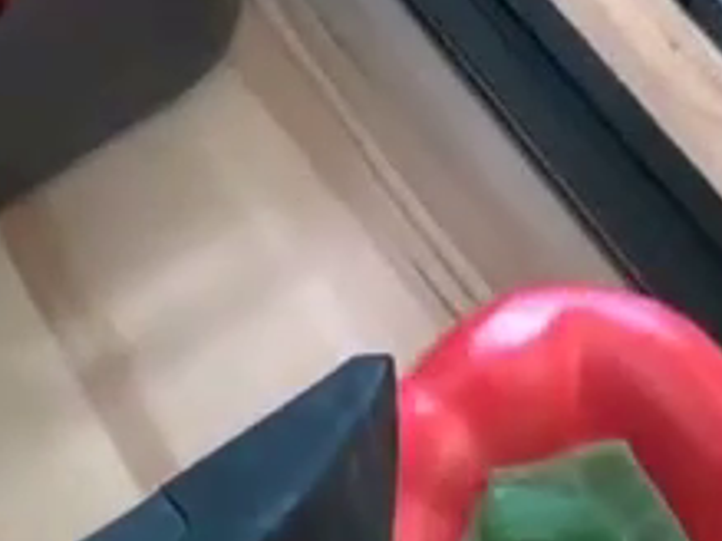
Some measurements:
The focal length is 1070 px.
**Question:** i need the depth for the spot at (146, 338)
Measure in mm.
**Answer:** Around 217 mm.

**Question:** The spot at (667, 232) closer than the spot at (123, 123)? Return a boolean.
**Answer:** True

**Question:** Would the spot at (515, 361) be more than 90 mm from the camera in this shot? Return a boolean.
**Answer:** True

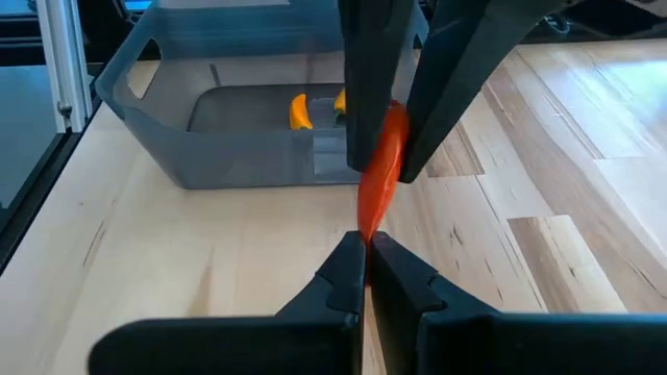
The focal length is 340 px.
**Question:** i need the depth for the spot at (595, 154)
Measure in mm.
**Answer:** Around 264 mm.

**Question:** The spot at (208, 292) closer than the spot at (278, 46)? Return a boolean.
**Answer:** True

**Question:** Would the spot at (562, 294) be more than 110 mm from the camera in this shot? Return a boolean.
**Answer:** True

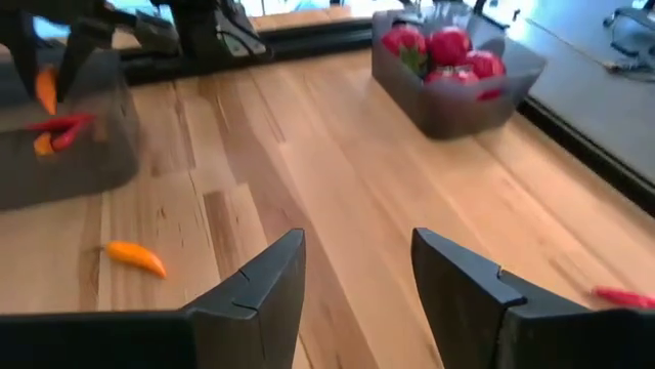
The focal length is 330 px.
**Question:** i need the depth for the spot at (426, 241)
Measure in mm.
**Answer:** Around 93 mm.

**Question:** The spot at (291, 117) closer than the spot at (624, 128)? Return a boolean.
**Answer:** True

**Question:** Would the spot at (451, 338) be more than 36 mm from the camera in this shot? Return a boolean.
**Answer:** True

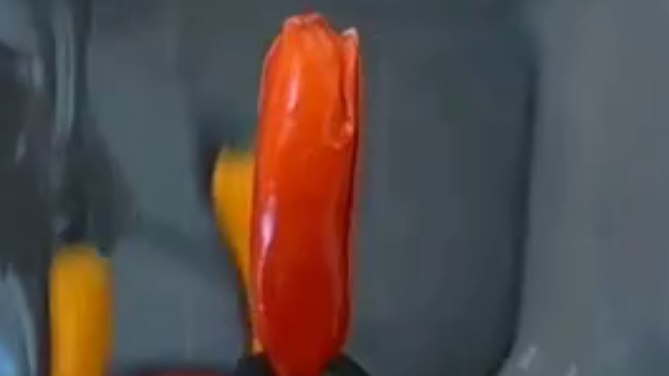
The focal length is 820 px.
**Question:** i need the depth for the spot at (417, 188)
Measure in mm.
**Answer:** Around 242 mm.

**Question:** The spot at (89, 261) closer than the spot at (289, 283)? Return a boolean.
**Answer:** False

**Question:** Would the spot at (34, 92) be more than 240 mm from the camera in this shot? Return a boolean.
**Answer:** False

